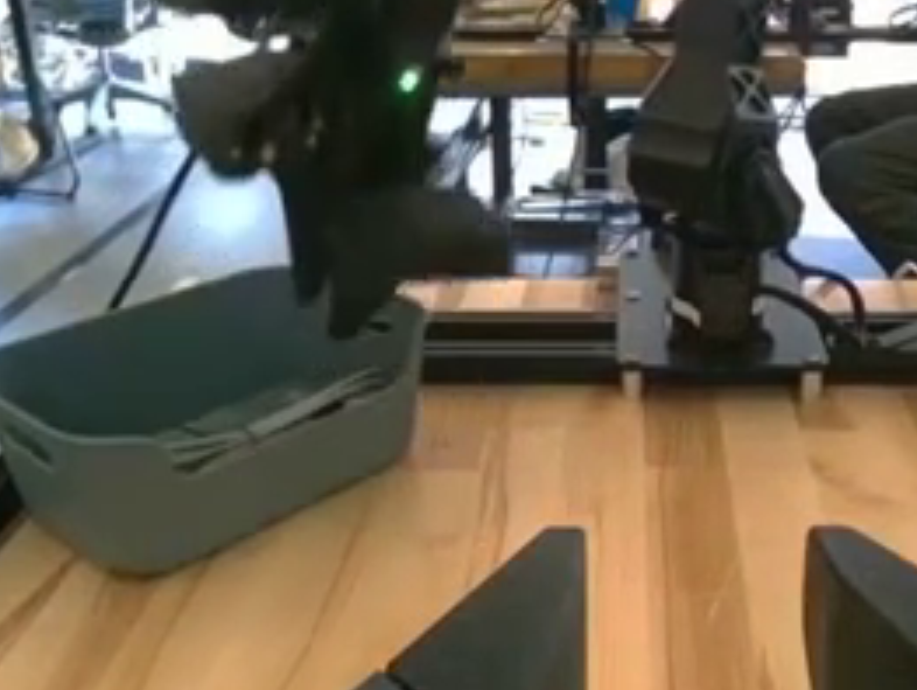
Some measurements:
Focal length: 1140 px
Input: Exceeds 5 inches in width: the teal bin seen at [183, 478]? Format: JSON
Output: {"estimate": true}
